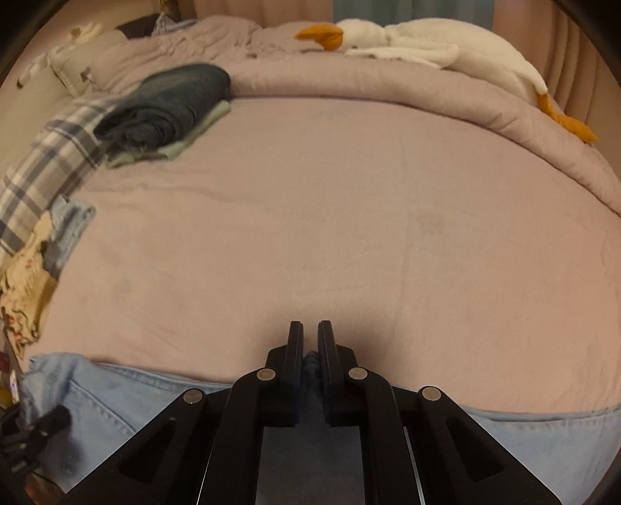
the rolled mauve comforter at (388, 85) camera range: 327 mm.
straight-line distance the rolled mauve comforter at (388, 85) to the spot at (332, 368): 457 mm.
farther from lens, the spot at (361, 332) or the spot at (296, 155): The spot at (296, 155).
